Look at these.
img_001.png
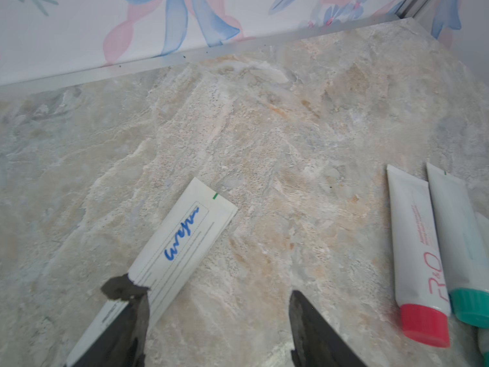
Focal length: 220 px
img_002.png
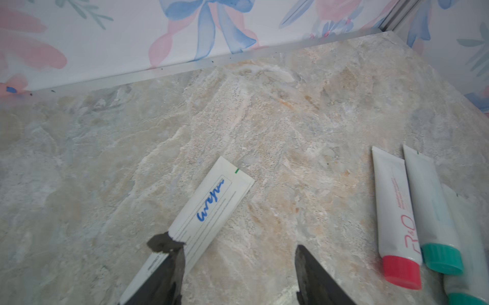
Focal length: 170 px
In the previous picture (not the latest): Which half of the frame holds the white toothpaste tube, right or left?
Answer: right
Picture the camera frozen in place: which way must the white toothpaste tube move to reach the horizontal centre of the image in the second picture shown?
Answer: left
